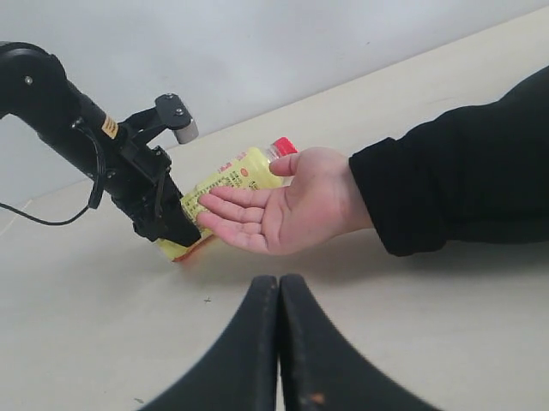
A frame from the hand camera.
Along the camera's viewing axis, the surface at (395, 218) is 0.297 m out.
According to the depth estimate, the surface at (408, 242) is 0.302 m from the camera.
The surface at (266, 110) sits 0.741 m from the camera.
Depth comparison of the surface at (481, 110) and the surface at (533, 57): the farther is the surface at (533, 57).
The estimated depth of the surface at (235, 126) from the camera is 0.761 m.
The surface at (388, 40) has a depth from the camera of 0.619 m.
